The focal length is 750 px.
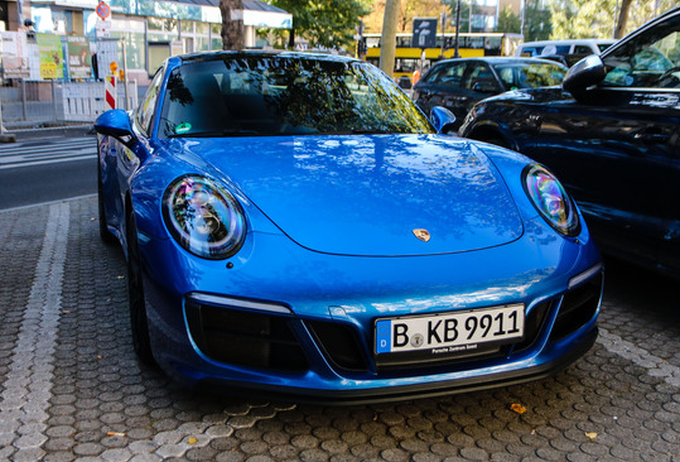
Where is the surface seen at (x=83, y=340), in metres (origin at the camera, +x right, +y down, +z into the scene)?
(-1.20, 0.51, 3.49)

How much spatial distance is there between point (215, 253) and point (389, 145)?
1.23m

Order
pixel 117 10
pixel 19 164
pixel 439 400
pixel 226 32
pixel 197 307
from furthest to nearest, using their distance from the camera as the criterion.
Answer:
pixel 117 10 → pixel 226 32 → pixel 19 164 → pixel 439 400 → pixel 197 307

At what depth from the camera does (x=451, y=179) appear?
3054 mm

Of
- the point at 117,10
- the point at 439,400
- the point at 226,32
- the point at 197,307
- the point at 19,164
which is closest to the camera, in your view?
the point at 197,307

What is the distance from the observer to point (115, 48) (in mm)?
16512

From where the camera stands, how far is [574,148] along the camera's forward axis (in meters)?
4.28

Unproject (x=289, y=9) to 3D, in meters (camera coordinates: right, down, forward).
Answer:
(-2.70, -11.85, 39.77)

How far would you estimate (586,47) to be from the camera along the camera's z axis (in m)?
20.4

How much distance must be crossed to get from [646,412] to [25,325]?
9.37ft

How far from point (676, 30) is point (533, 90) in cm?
123

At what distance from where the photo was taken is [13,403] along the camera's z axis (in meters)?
2.81

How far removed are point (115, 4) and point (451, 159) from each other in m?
32.2

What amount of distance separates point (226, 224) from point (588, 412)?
59.2 inches

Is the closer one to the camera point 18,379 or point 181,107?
point 18,379

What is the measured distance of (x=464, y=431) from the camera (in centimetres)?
265

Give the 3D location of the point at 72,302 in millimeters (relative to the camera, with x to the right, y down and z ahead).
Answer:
(-1459, 389, 4067)

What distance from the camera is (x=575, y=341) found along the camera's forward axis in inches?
107

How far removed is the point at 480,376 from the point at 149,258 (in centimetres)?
121

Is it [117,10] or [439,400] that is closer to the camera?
[439,400]

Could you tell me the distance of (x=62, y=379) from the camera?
3.04 m

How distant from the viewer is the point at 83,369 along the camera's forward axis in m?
3.15

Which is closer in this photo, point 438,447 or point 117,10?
point 438,447
